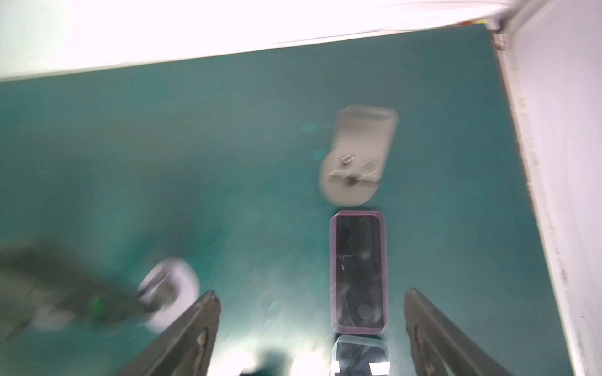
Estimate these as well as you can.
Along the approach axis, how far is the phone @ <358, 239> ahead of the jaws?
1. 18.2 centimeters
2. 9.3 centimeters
1
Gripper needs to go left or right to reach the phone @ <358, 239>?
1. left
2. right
2
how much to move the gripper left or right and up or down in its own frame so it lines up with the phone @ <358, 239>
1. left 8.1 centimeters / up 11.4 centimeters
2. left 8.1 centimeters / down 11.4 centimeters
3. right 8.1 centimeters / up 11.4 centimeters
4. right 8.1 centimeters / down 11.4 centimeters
4
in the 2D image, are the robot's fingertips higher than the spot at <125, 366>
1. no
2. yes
2
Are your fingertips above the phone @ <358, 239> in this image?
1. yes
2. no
2
